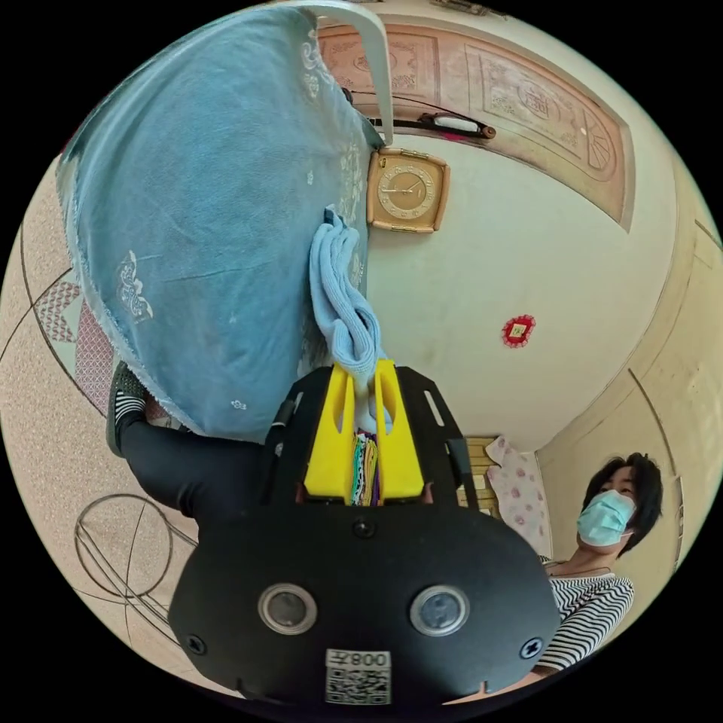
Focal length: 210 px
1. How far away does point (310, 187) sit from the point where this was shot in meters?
0.251 meters
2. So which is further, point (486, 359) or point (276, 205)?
point (486, 359)
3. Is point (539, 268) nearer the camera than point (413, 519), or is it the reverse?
point (413, 519)
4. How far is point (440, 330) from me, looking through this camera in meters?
1.416 meters
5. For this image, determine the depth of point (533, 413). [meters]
1.937 meters
